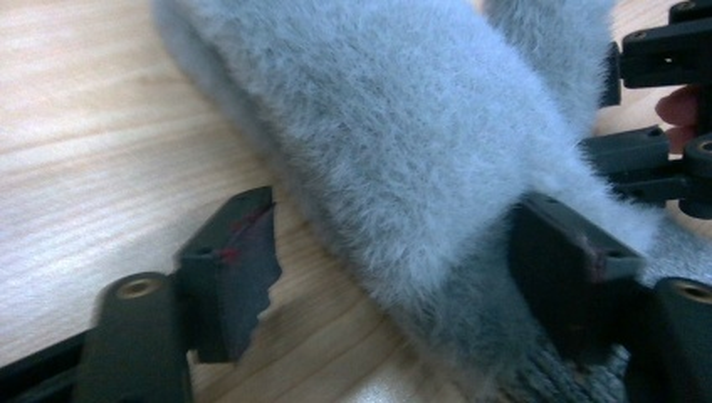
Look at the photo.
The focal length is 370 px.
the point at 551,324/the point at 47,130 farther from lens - The point at 47,130.
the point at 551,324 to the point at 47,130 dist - 0.144 m.
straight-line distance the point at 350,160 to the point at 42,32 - 0.114 m.
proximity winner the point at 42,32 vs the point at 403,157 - The point at 403,157.
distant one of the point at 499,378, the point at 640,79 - The point at 640,79.
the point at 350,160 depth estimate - 0.083 m.
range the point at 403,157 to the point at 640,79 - 0.119 m.
